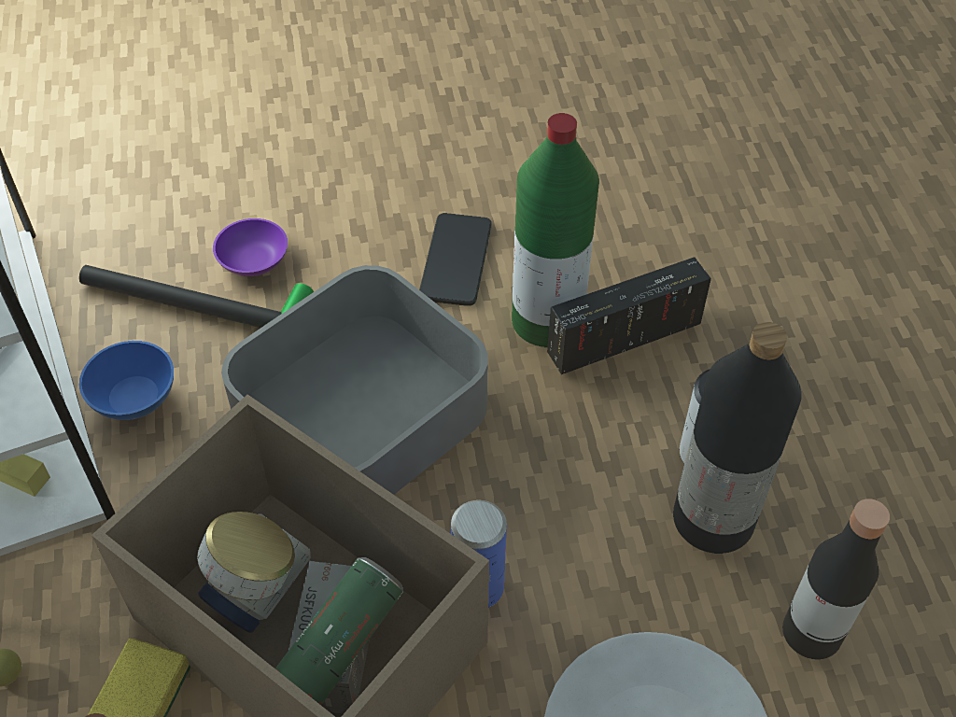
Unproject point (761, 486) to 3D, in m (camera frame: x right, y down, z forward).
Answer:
(0.277, 0.126, 1.179)

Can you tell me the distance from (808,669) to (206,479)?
2.047ft

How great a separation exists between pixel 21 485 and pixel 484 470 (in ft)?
1.631

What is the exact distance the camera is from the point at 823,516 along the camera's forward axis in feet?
4.262

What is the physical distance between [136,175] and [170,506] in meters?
0.627

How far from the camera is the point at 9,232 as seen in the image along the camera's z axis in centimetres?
132.8

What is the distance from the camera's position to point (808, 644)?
117.9 cm

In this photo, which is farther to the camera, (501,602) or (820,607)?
(501,602)

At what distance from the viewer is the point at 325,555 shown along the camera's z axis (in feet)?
4.149

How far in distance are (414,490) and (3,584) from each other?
0.437 meters

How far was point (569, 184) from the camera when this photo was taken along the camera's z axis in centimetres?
124.9

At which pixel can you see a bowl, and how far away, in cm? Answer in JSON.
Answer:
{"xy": [250, 246], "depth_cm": 153.7}

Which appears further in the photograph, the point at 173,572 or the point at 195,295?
the point at 195,295

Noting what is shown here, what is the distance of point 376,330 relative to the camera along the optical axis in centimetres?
145.3

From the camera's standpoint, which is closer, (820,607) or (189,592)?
(820,607)

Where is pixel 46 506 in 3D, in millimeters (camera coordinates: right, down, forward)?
(-462, 158, 1290)

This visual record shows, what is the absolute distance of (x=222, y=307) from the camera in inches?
57.02

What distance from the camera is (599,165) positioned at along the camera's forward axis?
163.7 cm

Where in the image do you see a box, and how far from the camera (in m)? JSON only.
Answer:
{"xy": [627, 315], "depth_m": 1.381}
